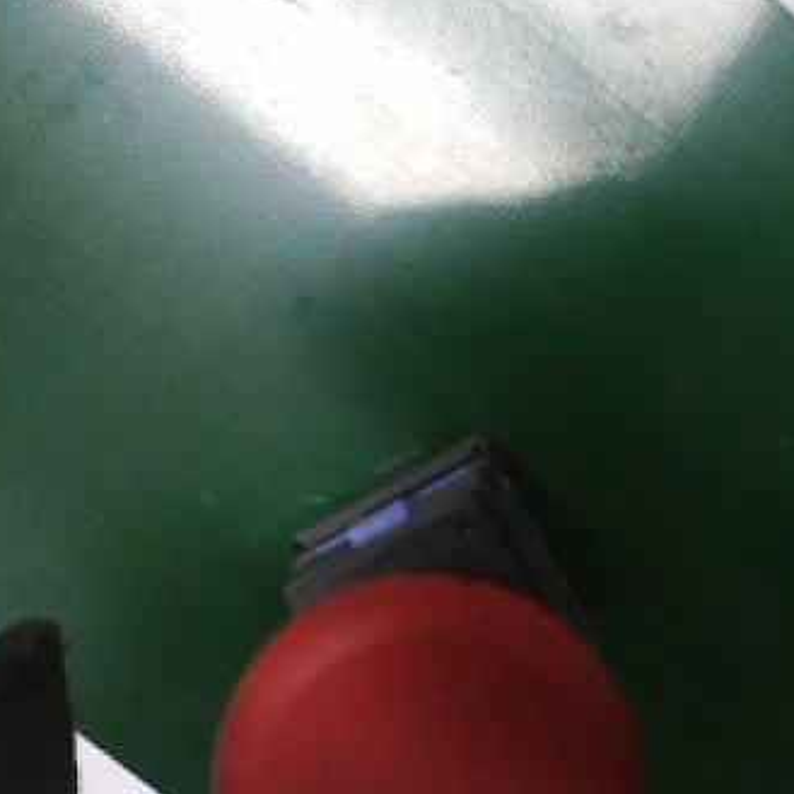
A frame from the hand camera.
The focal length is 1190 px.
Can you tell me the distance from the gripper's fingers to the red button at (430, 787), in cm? 1.1 centimeters
